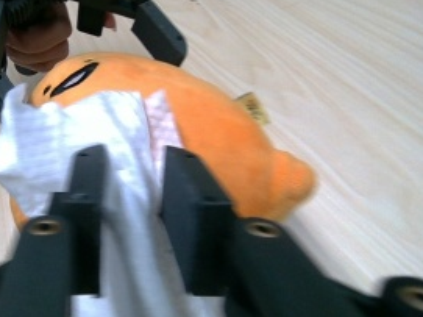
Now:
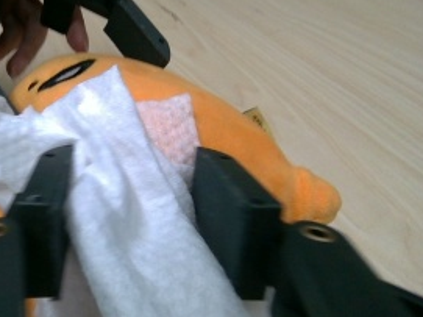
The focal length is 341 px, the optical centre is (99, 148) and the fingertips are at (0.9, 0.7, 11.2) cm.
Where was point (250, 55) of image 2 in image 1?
[264, 31]
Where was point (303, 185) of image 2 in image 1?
[280, 169]
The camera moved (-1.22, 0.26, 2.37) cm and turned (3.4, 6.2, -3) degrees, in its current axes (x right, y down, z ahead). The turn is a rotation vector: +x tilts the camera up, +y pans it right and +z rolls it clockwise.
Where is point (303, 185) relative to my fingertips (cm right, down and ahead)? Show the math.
Match in image 1: (280, 169)
Lens distortion: small
With the camera's turn undone = (280, 169) rotated by (-3.4, -6.2, 3) degrees = (234, 196)
Disparity in x = 234 - 303 = -69 px
Pixels from centre = 234 - 99 = 135 px
Depth = (focal length * move right - pixels from centre * move ahead) / disparity = (341 * (-1.22) - 135 * 2.37) / (-69) = (-416.02 - 319.95) / (-69) = -735.97 / (-69) = 10.7 cm
Right of the camera = (x - centre x) * depth / focal length = (303 - 99) * 10.7 / 341 = 6.4 cm
Down from the camera = (y - centre y) * depth / focal length = (185 - 148) * 10.7 / 341 = 1.2 cm
Offset = (right, down, depth) - fingertips = (6.4, 1.2, 10.7) - (0.9, 0.7, 11.2) = (5.5, 0.5, -0.5) cm
Is that point where the fingertips would close? no
